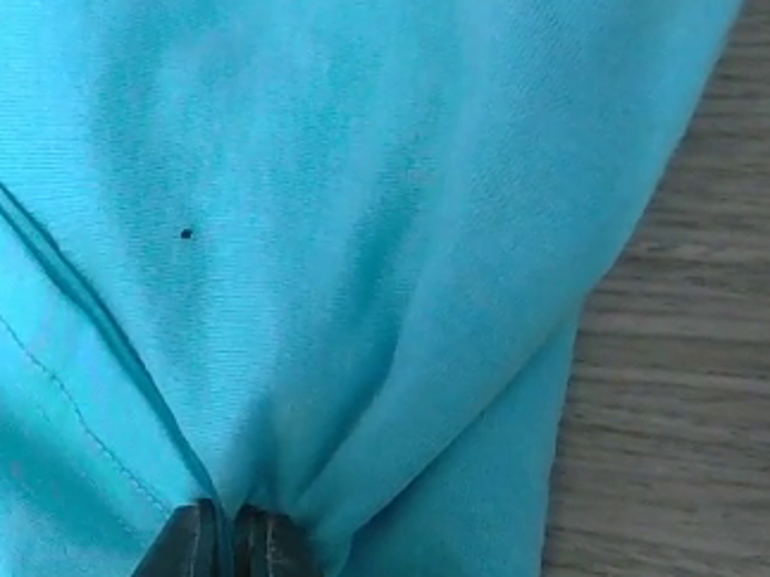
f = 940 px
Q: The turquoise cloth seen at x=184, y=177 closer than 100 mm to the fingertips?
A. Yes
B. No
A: A. Yes
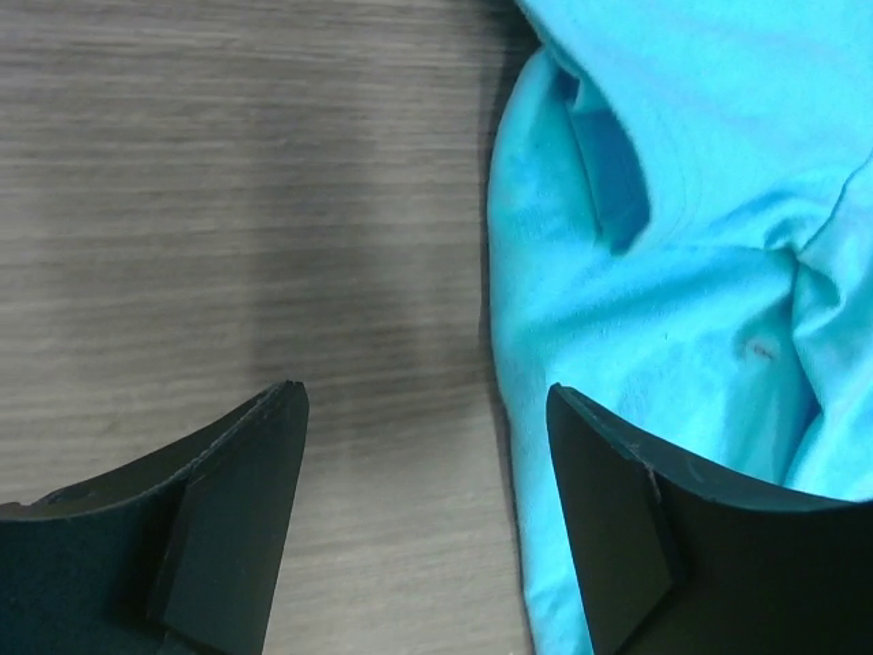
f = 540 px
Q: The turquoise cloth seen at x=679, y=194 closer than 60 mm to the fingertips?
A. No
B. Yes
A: A. No
